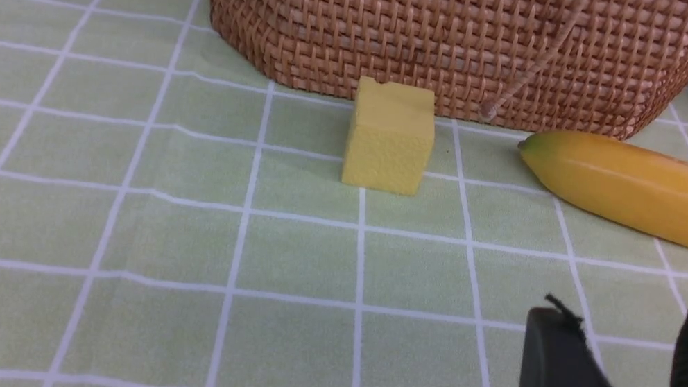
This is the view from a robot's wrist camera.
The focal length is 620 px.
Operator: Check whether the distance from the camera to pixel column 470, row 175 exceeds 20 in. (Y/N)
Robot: N
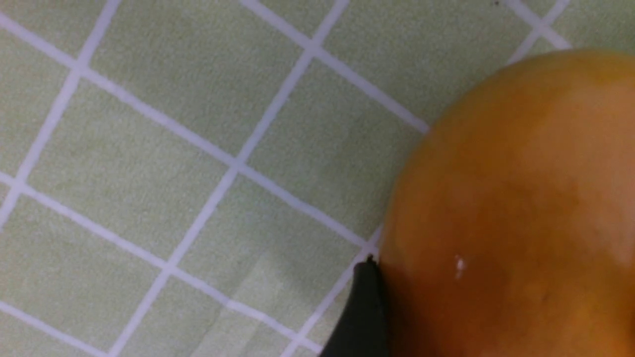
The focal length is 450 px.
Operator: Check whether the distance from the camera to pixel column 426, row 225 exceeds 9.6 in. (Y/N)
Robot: N
